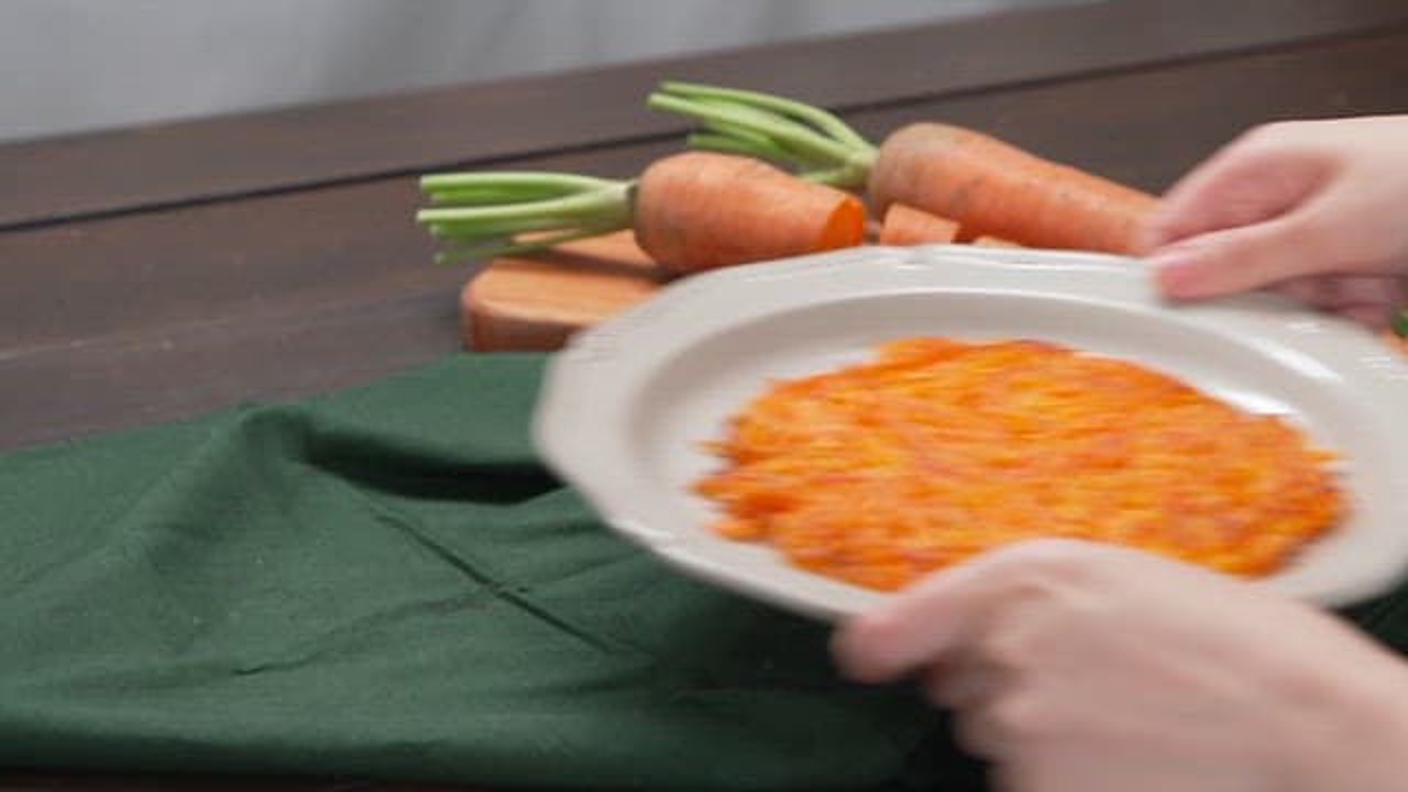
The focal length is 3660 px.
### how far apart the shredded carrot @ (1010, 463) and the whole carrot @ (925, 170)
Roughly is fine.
29cm.

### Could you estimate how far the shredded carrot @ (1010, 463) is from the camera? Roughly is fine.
98cm.

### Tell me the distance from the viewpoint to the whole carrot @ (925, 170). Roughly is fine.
125cm.

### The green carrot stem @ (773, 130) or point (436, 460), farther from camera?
The green carrot stem @ (773, 130).

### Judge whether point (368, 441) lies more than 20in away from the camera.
Yes.

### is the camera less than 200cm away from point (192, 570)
Yes.

